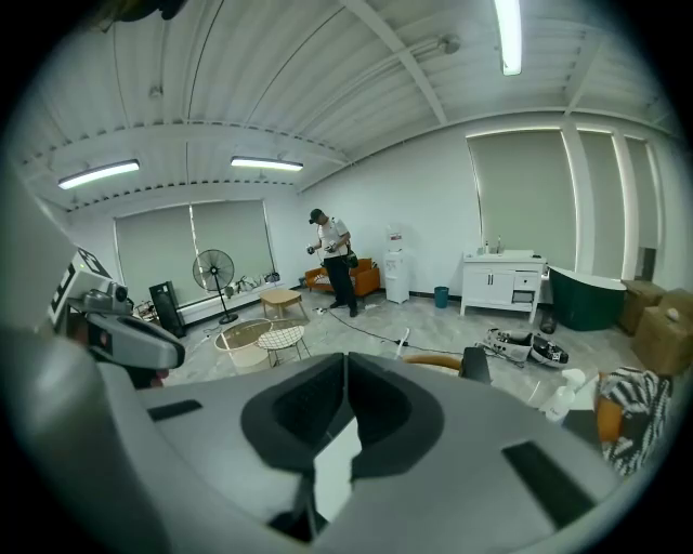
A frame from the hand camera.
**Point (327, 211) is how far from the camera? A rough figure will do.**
12 ft

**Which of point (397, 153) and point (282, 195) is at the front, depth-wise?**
Point (397, 153)

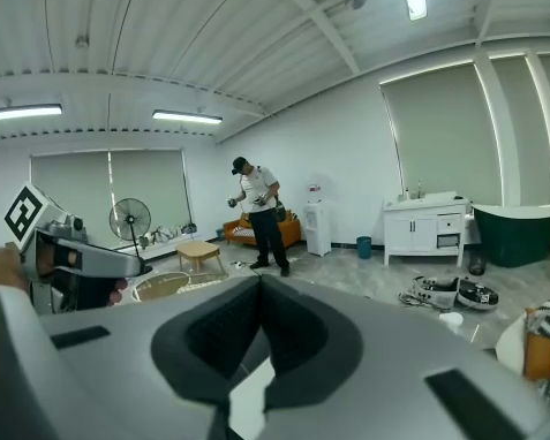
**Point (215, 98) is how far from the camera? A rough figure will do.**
7 ft

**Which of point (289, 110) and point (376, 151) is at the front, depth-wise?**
Point (376, 151)

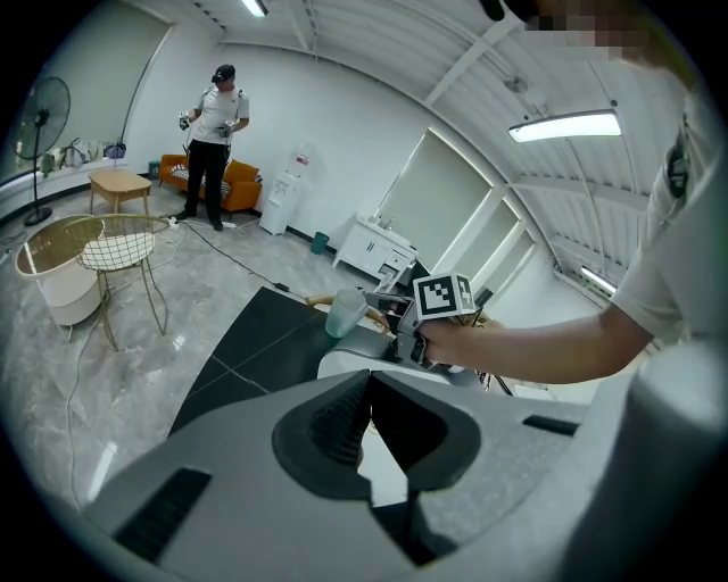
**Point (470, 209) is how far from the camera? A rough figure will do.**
8 ft

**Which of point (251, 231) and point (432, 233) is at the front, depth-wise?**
Point (251, 231)

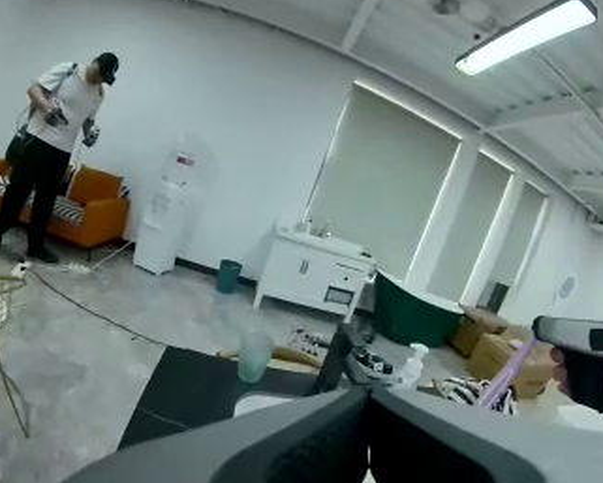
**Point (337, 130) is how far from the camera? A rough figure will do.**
9 ft

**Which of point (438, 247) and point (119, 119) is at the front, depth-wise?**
Point (119, 119)

